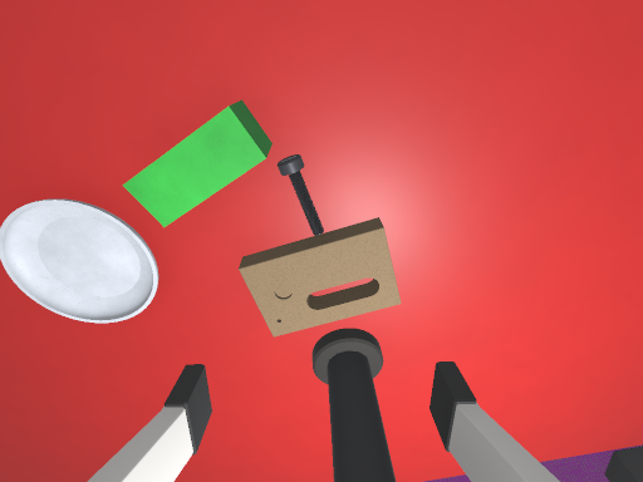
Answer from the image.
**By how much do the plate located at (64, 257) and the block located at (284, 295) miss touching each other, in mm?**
83

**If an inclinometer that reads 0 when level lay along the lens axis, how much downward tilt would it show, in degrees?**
62

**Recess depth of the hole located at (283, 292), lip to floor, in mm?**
4

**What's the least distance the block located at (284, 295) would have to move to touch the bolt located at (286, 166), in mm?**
8

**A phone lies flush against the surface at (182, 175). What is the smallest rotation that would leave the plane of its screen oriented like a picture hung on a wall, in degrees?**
90

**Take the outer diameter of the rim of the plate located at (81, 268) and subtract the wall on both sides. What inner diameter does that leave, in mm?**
136

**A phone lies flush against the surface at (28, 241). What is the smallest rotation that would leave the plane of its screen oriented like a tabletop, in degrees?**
22

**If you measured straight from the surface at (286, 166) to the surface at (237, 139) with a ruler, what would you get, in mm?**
53

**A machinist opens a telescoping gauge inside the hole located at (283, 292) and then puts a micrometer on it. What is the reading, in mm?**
18

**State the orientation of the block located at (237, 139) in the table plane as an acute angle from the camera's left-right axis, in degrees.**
32

